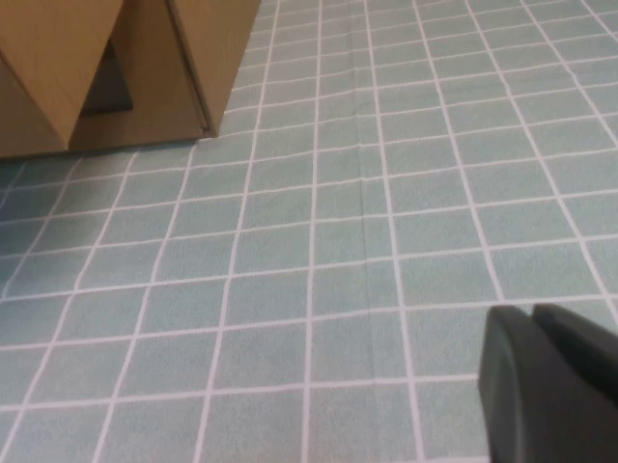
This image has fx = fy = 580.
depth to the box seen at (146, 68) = 42.0 cm
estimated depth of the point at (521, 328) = 9.5 cm
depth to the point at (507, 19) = 52.4 cm
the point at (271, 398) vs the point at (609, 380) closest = The point at (609, 380)
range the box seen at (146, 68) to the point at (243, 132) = 8.6 cm
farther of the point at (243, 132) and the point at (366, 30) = The point at (366, 30)
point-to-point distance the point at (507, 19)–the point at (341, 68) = 15.6 cm
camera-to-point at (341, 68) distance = 51.2 cm
